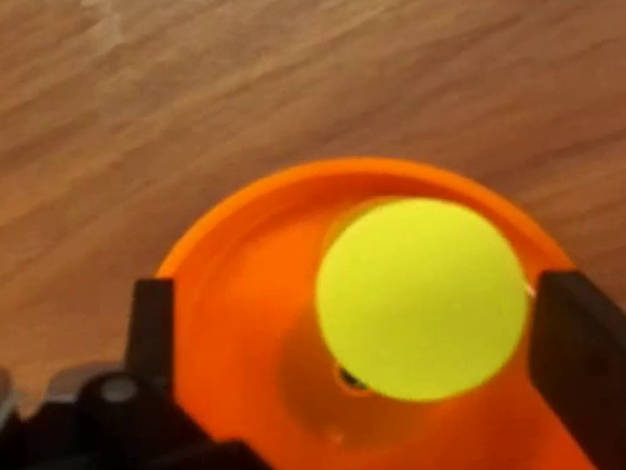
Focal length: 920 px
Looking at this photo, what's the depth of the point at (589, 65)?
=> 196 mm.
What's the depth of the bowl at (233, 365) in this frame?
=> 199 mm.
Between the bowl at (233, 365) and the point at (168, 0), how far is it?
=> 84 mm.
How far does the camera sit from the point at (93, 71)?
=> 213 mm.
